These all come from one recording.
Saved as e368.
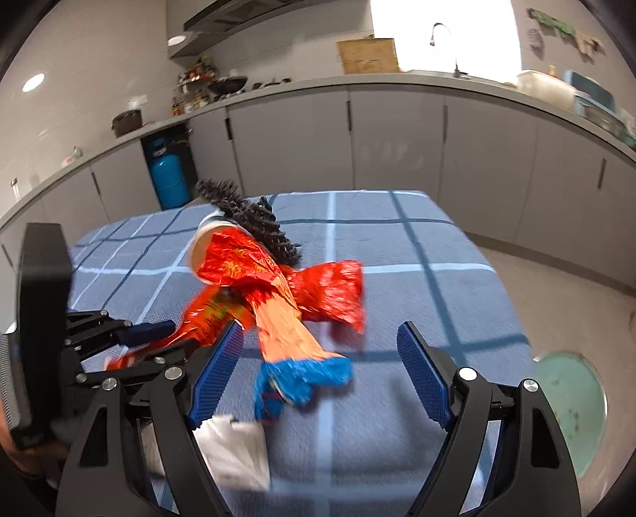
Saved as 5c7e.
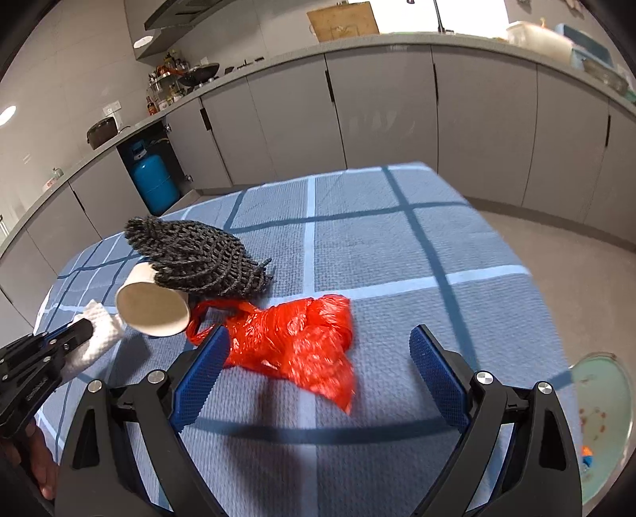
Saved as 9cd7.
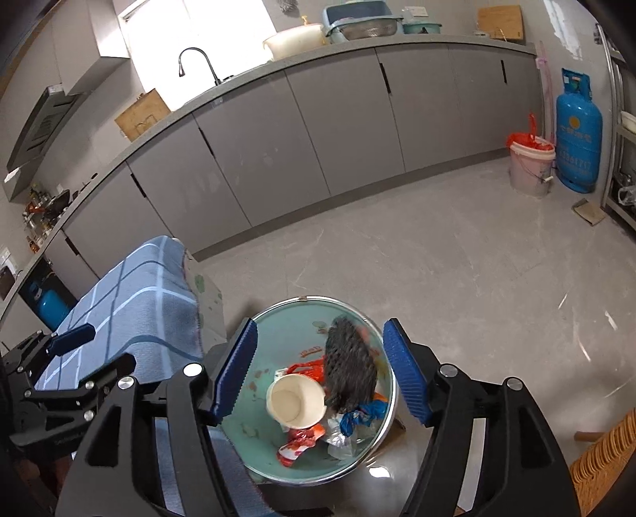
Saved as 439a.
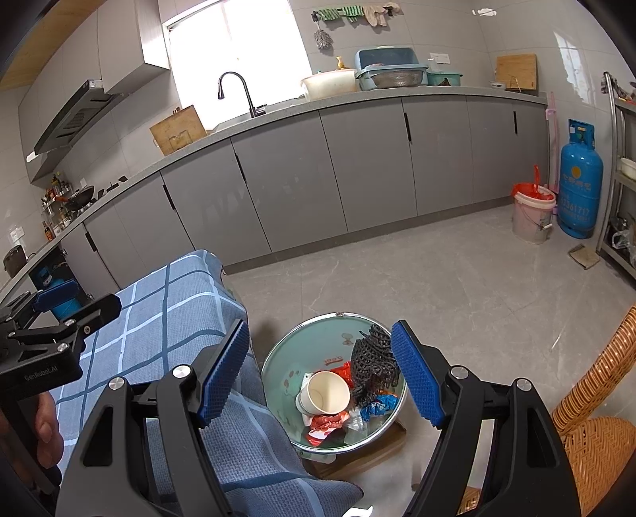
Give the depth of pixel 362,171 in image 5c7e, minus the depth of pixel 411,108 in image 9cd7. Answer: -596 mm
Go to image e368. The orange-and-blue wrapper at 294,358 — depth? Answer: 138 mm
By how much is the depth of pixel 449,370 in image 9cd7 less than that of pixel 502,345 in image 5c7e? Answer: 51 mm
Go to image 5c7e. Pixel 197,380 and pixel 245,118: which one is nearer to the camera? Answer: Pixel 197,380
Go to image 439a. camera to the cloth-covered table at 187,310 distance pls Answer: 349 mm
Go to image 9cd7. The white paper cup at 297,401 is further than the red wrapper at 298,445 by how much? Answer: 47 mm
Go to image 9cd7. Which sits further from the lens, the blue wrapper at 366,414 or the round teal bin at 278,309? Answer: The round teal bin
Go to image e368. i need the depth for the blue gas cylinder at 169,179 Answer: 1547 mm
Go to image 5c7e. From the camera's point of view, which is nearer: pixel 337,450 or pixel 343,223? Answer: Pixel 337,450
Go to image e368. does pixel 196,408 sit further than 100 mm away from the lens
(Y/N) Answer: N
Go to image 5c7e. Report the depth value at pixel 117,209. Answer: 1154 mm
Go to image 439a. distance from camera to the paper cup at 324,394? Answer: 346 mm
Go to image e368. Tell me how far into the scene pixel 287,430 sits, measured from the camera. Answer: 136 mm
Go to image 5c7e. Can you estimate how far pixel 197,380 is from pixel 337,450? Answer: 89 mm
